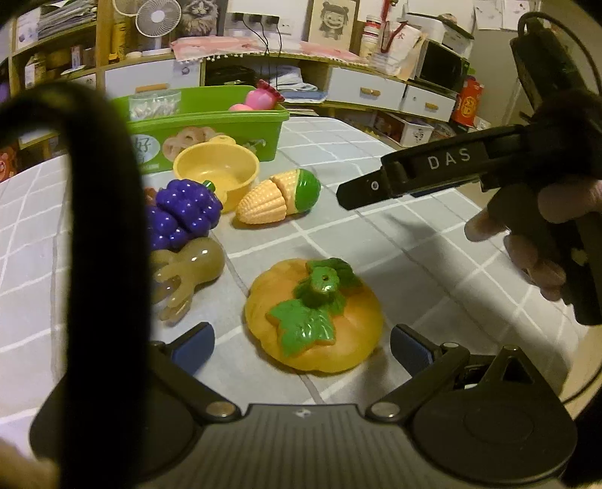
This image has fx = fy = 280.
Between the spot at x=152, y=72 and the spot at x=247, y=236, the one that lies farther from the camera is the spot at x=152, y=72.
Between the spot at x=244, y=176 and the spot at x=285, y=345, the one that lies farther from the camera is the spot at x=244, y=176.
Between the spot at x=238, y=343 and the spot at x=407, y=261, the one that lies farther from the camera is the spot at x=407, y=261.
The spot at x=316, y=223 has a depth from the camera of 24.8 cm.
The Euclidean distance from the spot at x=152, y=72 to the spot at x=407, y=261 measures 102.5 cm.
